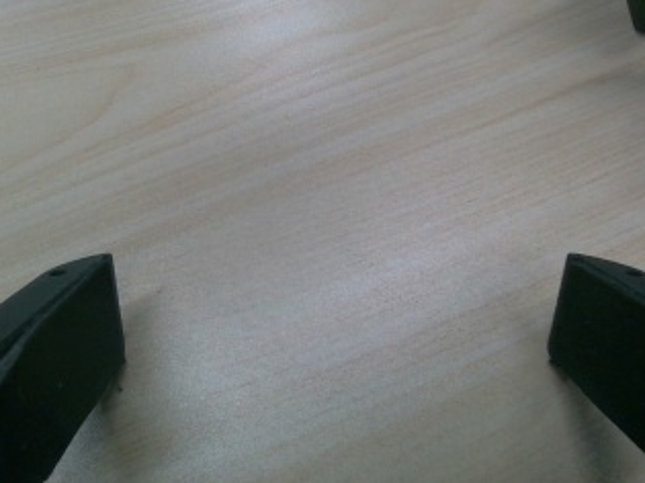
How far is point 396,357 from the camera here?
99 mm

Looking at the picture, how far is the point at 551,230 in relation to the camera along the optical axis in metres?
0.117

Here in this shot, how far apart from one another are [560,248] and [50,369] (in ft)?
0.371

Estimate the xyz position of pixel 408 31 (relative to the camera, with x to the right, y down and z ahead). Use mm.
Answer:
(28, -69, 147)

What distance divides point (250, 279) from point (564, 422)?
0.243 ft

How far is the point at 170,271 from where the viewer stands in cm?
10.4

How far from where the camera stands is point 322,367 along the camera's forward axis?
0.097 m

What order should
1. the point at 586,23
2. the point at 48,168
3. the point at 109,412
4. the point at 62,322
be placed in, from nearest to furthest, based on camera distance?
the point at 62,322
the point at 109,412
the point at 48,168
the point at 586,23

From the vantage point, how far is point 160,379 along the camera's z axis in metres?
0.093

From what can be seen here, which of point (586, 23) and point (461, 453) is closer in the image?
point (461, 453)

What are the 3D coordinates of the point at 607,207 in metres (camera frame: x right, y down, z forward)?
(0.074, -0.009, 0.121)

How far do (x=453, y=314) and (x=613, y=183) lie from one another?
0.062 metres

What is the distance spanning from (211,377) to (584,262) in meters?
0.075

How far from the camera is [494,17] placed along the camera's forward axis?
0.153m

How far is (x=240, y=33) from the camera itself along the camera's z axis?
14.1cm

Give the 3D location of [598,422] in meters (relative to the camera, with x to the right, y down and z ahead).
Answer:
(0.058, 0.038, 0.097)

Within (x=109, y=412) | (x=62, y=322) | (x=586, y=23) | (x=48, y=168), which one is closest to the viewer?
(x=62, y=322)

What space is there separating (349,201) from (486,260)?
0.037 m

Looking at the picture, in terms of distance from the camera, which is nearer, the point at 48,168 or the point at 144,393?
the point at 144,393

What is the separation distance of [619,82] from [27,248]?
175mm

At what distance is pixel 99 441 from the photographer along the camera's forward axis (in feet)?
0.284

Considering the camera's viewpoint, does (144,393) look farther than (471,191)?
No

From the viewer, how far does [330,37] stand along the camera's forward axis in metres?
0.143
